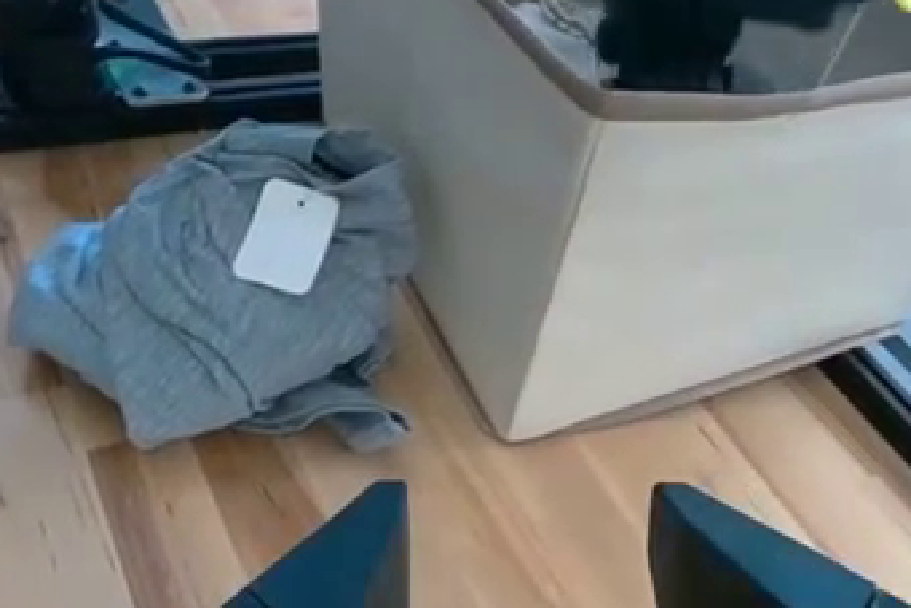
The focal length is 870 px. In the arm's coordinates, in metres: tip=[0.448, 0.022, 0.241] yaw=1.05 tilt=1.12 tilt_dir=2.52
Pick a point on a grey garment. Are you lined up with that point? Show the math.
Grey garment: pixel (223, 287)
Going straight down, the gripper lands: below the picture
Gap right in the picture ~ -0.083 m
Gap up in the picture ~ 0.217 m
Picture right, in the arm's axes = (cos(yaw), sin(yaw)) = (cos(1.05), sin(1.05)) = (0.498, 0.867)
Picture up, in the arm's axes = (-sin(yaw), cos(yaw)) = (-0.867, 0.498)
Move = gap right * picture right + gap up * picture up = -0.083 * (0.498, 0.867) + 0.217 * (-0.867, 0.498) = (-0.229, 0.036) m
Target = tip + move = (0.448, 0.022) + (-0.229, 0.036) = (0.219, 0.058) m
Distance to move = sqrt((-0.229)**2 + 0.036**2) = 0.232 m
Lined up (within 0.02 m)? 0.232 >= 0.02, so no
